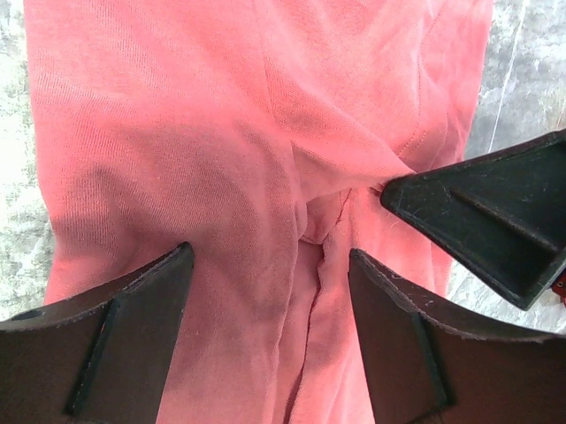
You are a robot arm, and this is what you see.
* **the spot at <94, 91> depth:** 117 millimetres
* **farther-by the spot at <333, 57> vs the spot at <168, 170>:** 34 millimetres
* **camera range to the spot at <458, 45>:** 216 millimetres
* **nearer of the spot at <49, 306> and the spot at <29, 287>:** The spot at <49, 306>
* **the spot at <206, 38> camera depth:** 131 millimetres
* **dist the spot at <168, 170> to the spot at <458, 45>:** 199 millimetres
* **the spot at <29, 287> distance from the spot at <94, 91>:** 75 millimetres
